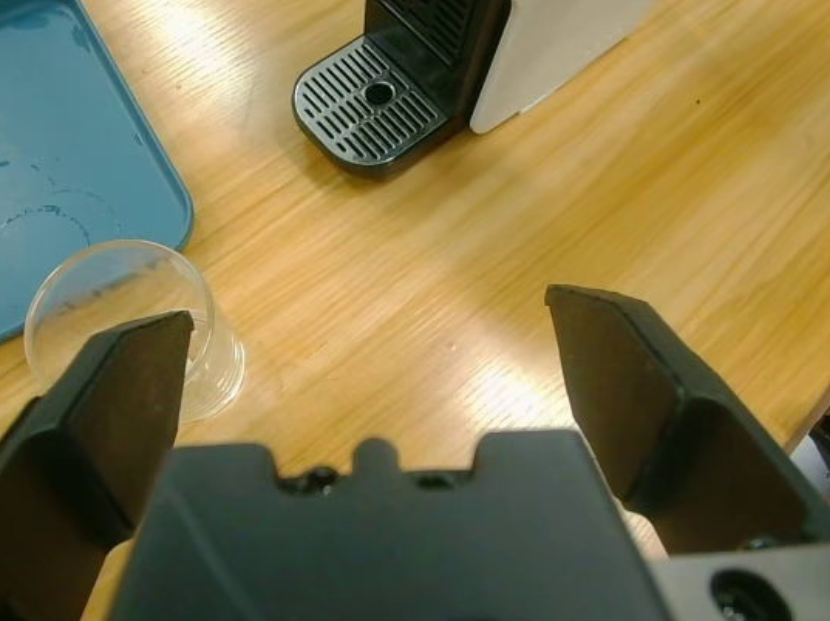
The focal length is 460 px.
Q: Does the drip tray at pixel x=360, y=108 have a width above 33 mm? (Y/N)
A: Y
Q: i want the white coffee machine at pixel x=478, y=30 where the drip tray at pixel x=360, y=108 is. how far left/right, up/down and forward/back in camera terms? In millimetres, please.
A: left 59 mm, down 12 mm, forward 55 mm
